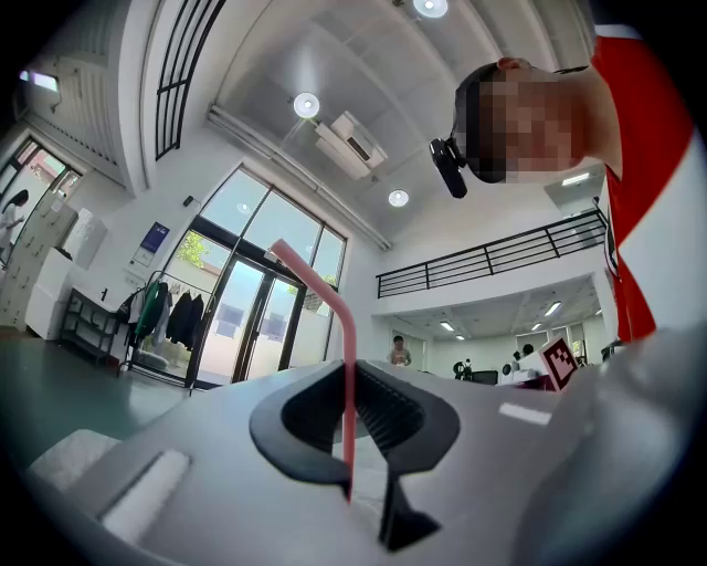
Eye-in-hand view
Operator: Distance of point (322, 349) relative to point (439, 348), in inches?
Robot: My estimate is 235.3 inches.
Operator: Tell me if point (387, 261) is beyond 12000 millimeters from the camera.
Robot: no
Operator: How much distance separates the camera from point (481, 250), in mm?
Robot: The camera is 3357 millimeters from point (481, 250).
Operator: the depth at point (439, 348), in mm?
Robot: 6859 millimeters from the camera.
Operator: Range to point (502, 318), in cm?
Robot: Somewhere near 413.1 centimeters.
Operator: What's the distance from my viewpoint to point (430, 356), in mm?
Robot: 6861 millimeters.
